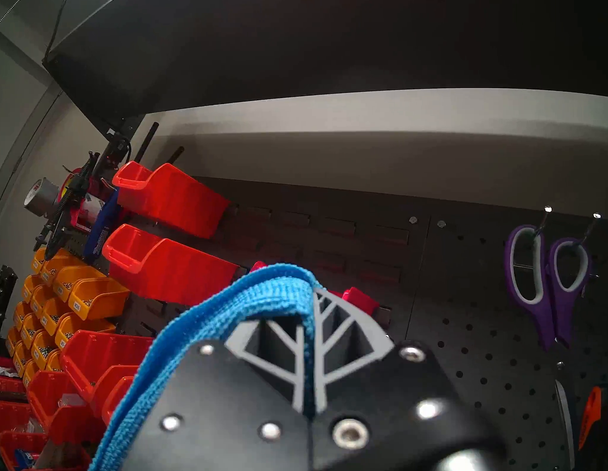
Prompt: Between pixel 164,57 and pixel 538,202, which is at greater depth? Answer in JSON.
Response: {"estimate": "pixel 164,57"}

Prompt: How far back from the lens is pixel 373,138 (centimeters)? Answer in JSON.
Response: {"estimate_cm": 57.7}

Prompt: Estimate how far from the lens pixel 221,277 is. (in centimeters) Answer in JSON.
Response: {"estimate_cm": 42.5}

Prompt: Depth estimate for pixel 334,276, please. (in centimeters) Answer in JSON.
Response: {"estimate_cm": 38.4}

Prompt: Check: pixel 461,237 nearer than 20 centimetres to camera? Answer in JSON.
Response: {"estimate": false}

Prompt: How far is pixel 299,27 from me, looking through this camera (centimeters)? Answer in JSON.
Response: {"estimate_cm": 37.7}

